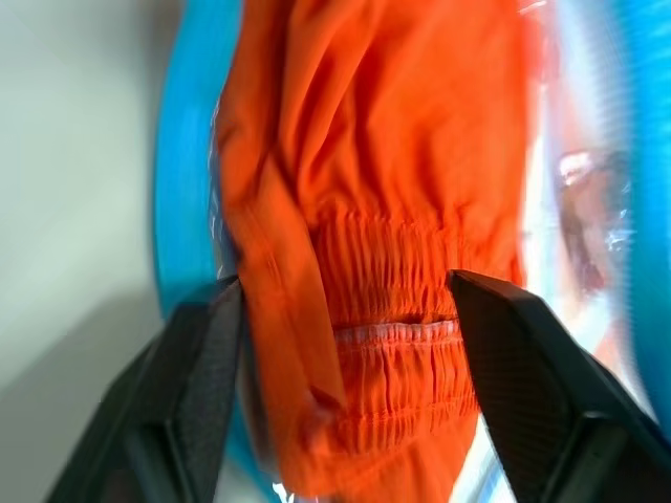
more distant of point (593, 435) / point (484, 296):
Point (484, 296).
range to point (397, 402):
10.9 cm.
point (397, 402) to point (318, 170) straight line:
6.4 cm.
